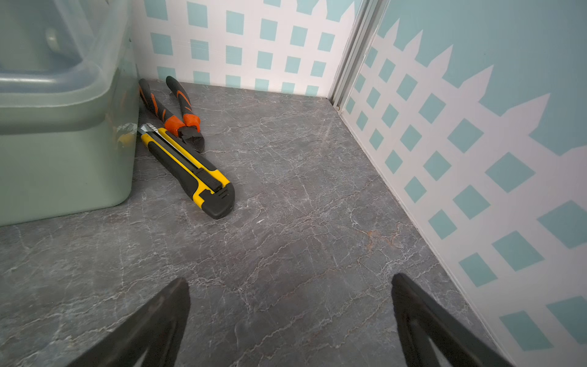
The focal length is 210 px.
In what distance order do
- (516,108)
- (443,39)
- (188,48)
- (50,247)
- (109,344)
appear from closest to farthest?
(109,344) → (50,247) → (516,108) → (443,39) → (188,48)

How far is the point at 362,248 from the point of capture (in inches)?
8.81

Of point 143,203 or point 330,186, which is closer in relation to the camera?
point 143,203

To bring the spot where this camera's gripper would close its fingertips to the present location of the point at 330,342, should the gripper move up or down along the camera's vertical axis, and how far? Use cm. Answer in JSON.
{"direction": "down", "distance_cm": 6.9}

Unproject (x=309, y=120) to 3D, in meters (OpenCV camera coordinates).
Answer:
(0.038, -0.097, 0.379)

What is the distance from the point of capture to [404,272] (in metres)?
0.216

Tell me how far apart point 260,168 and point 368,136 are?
27.3 centimetres

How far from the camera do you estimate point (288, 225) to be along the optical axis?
222mm

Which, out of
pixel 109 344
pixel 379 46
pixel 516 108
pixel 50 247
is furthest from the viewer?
pixel 379 46

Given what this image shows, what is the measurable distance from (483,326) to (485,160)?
165mm

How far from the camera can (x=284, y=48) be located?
0.412 metres

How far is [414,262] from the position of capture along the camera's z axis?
0.746 ft

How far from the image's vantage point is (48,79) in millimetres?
107

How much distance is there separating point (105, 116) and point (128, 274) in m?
0.110

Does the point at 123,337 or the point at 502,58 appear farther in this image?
the point at 502,58

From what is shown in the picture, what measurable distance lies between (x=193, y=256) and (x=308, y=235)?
112 millimetres

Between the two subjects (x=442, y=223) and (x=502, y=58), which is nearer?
(x=502, y=58)

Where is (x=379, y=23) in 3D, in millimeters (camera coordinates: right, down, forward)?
(173, -275, 392)

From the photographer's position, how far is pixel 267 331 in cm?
15.6

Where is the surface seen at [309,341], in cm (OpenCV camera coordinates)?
(1.6, 11.7, 15.8)

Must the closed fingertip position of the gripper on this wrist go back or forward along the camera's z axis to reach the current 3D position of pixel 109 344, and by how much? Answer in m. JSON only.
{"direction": "back", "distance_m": 0.034}

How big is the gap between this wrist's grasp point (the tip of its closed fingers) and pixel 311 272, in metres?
0.106

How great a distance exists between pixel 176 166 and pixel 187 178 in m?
0.021

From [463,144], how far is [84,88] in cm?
37.1

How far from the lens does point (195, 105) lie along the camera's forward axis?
330 mm

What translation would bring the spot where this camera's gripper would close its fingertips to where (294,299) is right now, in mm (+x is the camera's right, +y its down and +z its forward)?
(4, 46, 79)

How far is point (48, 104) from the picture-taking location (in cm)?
10.6
